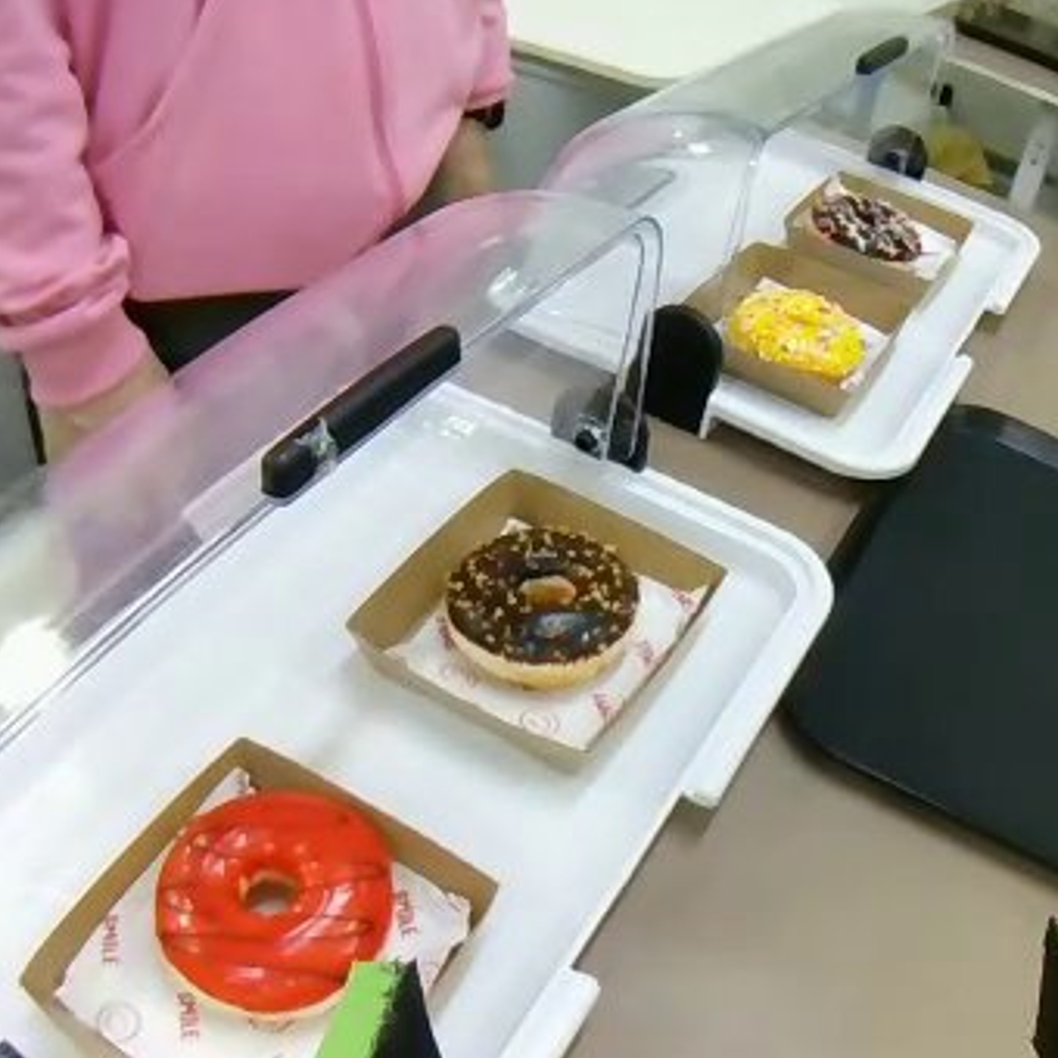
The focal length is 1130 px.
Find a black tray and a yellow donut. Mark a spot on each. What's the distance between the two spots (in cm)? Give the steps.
Black tray: pixel (1040, 645), depth ≈ 62.4 cm
Yellow donut: pixel (791, 331), depth ≈ 73.4 cm
Offset across the image ≈ 24.6 cm
Depth offset = 73.4 − 62.4 = 11.0 cm
Distance = √(offset across the image² + depth offset²) = √(24.6² + 11.0²) = 26.9 cm
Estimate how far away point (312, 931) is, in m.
0.40
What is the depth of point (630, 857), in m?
0.47
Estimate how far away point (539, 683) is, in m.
0.51
